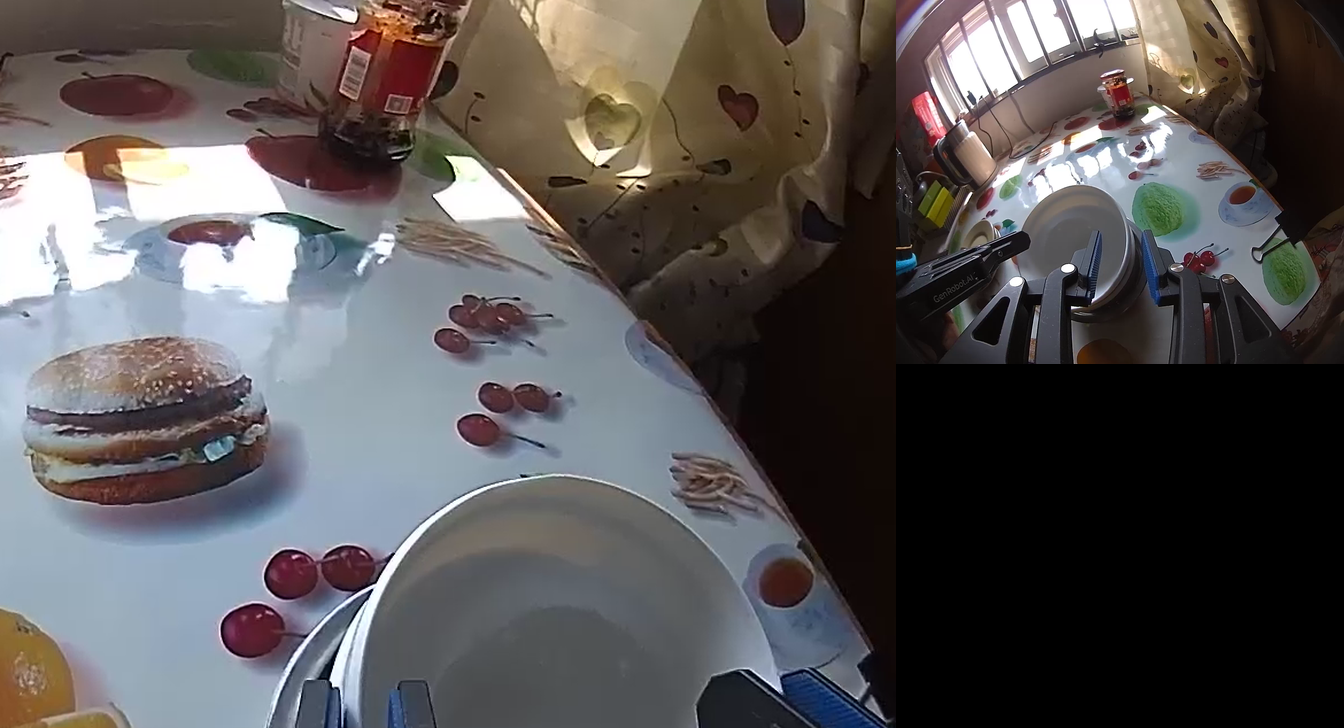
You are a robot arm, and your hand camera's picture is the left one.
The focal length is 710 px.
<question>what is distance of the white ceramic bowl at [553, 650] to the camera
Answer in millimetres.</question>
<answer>155 mm.</answer>
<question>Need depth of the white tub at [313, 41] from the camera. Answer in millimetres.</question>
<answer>462 mm.</answer>
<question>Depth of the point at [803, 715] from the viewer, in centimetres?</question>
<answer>12.4 cm.</answer>
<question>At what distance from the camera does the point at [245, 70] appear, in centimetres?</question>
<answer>53.9 cm.</answer>
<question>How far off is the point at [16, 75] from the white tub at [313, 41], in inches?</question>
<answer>8.8 in.</answer>
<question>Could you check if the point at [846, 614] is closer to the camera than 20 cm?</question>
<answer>No.</answer>
